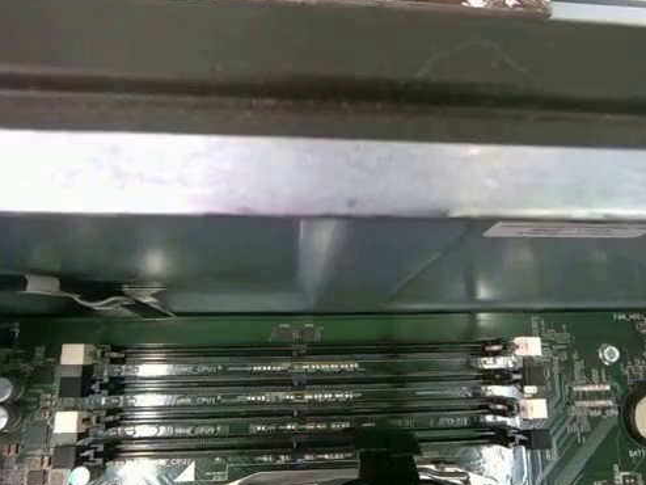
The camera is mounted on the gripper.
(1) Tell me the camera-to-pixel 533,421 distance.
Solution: The distance between the lens and pixel 533,421 is 17.0 centimetres.
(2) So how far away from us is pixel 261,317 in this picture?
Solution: Seen from the camera, pixel 261,317 lies at a depth of 18.5 centimetres.
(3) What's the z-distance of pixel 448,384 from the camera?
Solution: Along the camera's viewing axis, pixel 448,384 is 18.5 centimetres out.
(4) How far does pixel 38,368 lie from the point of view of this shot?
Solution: In camera coordinates, pixel 38,368 has a depth of 18.2 centimetres.
